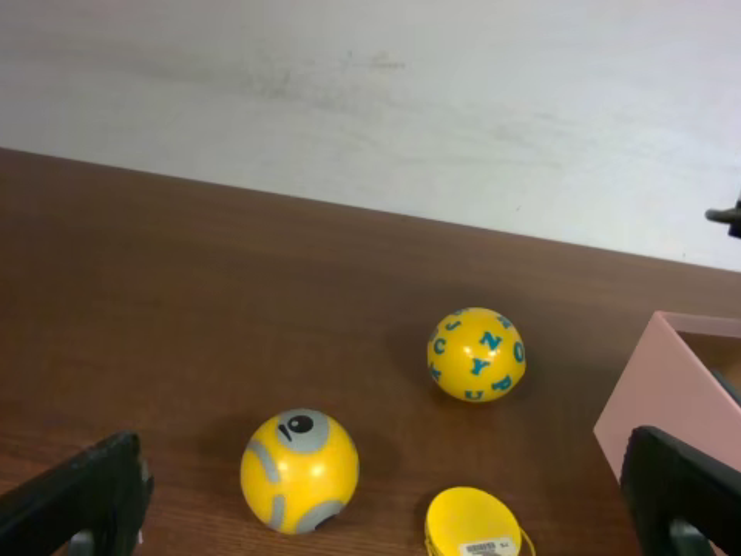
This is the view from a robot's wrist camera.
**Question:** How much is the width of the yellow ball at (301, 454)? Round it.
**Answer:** About 2 inches, judging by the image.

